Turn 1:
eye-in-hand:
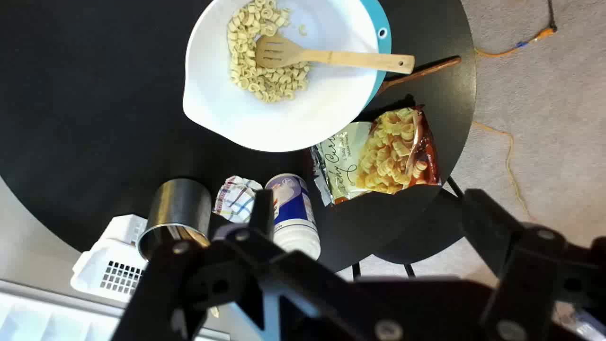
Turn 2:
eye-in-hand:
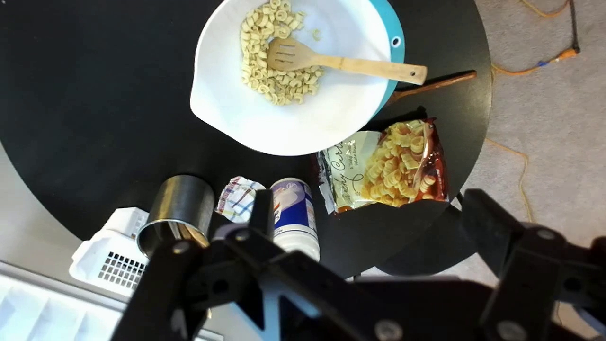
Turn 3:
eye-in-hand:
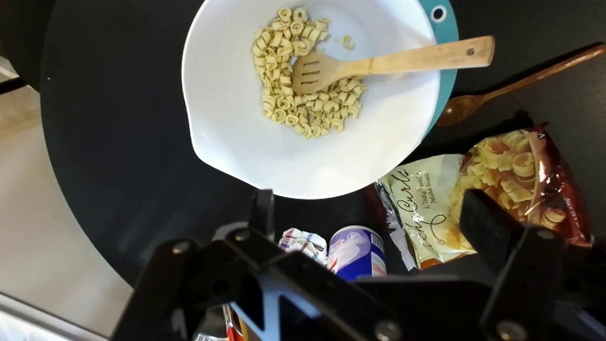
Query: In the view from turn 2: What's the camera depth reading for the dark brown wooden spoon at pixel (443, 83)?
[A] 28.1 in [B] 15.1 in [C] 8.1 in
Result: A
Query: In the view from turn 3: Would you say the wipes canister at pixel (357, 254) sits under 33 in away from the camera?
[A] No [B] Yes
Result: B
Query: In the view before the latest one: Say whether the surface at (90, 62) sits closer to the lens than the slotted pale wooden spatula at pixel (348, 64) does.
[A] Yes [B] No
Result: B
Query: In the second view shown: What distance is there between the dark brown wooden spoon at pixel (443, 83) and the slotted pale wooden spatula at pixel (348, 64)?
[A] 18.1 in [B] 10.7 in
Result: B
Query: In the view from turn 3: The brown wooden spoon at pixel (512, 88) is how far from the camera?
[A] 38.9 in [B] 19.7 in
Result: B
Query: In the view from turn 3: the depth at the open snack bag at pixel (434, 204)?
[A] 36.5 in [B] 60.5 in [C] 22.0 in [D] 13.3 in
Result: C
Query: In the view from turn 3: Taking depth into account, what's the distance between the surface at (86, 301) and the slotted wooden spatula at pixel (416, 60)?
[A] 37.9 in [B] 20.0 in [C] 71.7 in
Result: A
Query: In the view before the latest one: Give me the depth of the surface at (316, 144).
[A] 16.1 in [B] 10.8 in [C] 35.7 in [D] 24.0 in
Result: D
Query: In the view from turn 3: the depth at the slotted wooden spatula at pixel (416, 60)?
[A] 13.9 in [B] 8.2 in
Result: A
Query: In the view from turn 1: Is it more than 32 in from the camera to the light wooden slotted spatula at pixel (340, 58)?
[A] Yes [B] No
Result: B
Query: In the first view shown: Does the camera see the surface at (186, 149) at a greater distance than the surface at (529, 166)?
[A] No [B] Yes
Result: A
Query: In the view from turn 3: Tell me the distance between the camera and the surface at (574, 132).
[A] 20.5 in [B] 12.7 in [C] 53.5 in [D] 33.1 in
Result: A
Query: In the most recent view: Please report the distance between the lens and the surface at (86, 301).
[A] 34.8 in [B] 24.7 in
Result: A
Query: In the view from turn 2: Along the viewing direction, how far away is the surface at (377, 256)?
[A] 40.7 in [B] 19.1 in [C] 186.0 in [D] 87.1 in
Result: A
